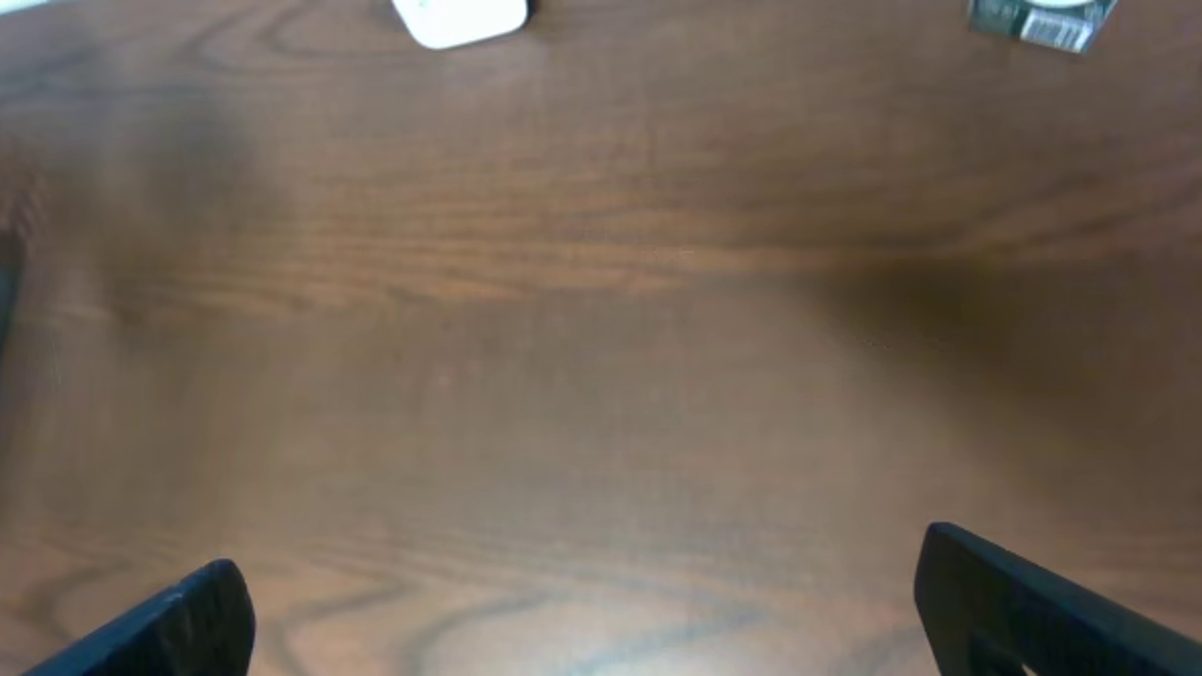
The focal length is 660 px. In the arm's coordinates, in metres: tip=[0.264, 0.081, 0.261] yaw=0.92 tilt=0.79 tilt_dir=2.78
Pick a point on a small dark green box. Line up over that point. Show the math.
Small dark green box: at (1061, 33)
Where the gripper would land: (711, 586)
Offset right in the image ~ 0.208 m
Offset up in the image ~ 0.287 m
Image right, in the arm's axes = (cos(yaw), sin(yaw)) = (cos(0.92), sin(0.92)) = (0.606, 0.796)
Image up, in the arm's axes = (-sin(yaw), cos(yaw)) = (-0.796, 0.606)
Move = offset right * image right + offset up * image up = 0.208 * (0.606, 0.796) + 0.287 * (-0.796, 0.606) = (-0.102, 0.339) m
Goal = tip + move = (0.264, 0.081) + (-0.102, 0.339) = (0.162, 0.420) m
Length of the move = sqrt((-0.102)**2 + 0.339**2) = 0.354 m
Already lined up (within 0.02 m)? 0.354 >= 0.02, so no
